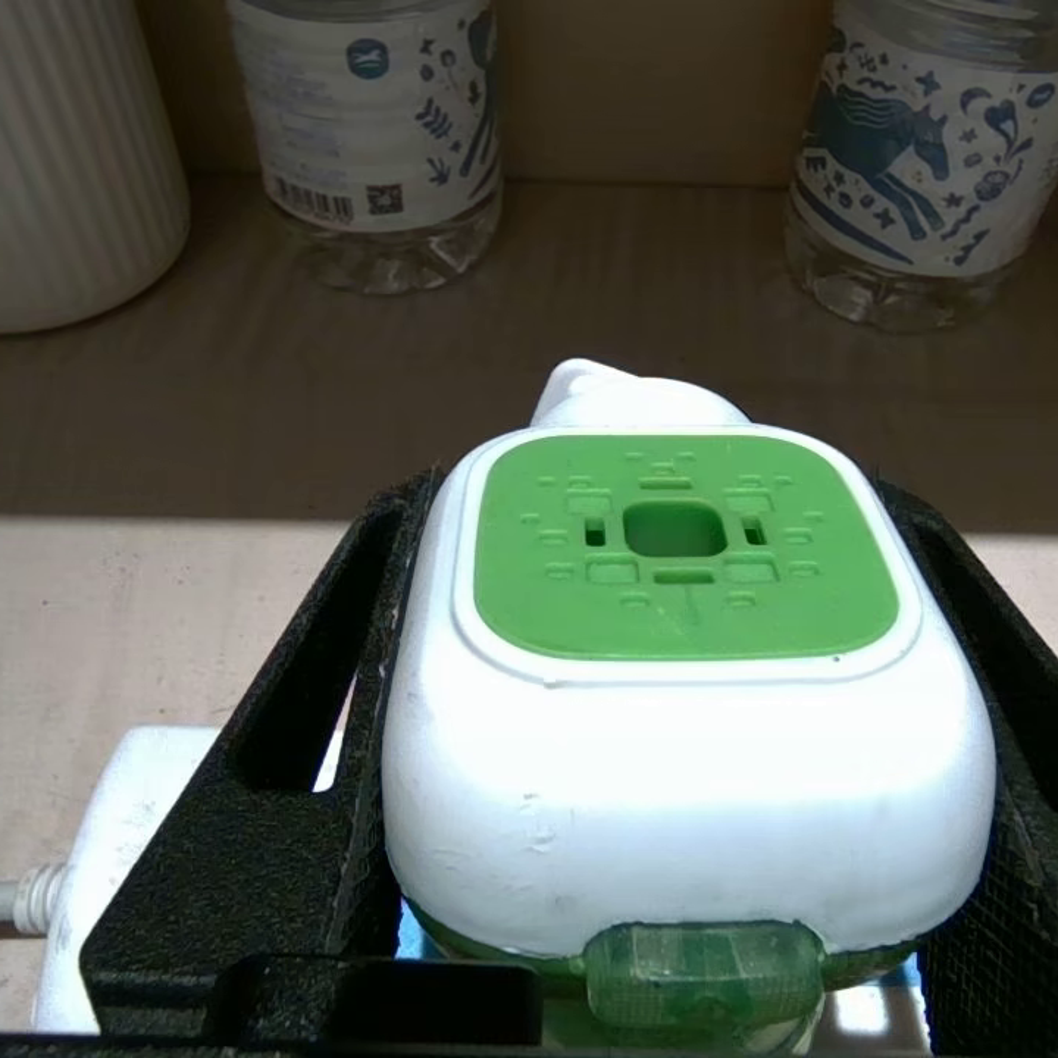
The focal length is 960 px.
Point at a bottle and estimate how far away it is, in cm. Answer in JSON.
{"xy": [373, 97], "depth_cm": 22.9}
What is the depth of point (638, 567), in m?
0.087
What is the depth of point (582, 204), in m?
0.313
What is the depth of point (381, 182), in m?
0.247
